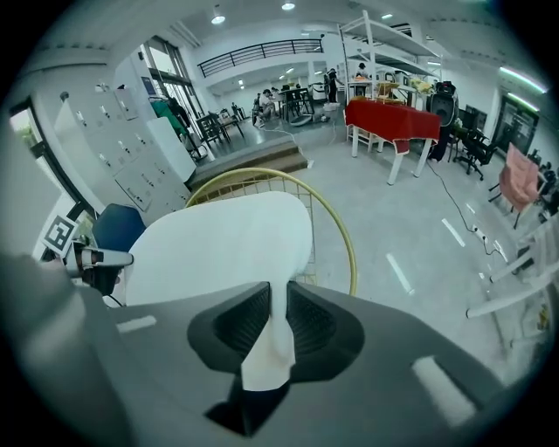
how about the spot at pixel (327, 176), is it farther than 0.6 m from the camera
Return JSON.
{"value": true}
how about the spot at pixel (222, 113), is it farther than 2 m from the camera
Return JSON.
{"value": true}
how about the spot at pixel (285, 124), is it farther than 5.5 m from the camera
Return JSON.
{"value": false}
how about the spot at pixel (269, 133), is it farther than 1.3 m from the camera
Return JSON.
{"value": true}
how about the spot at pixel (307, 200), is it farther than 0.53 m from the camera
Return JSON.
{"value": true}
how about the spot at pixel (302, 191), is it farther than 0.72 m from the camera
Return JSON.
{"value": true}
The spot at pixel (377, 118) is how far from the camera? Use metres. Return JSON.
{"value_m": 0.88}
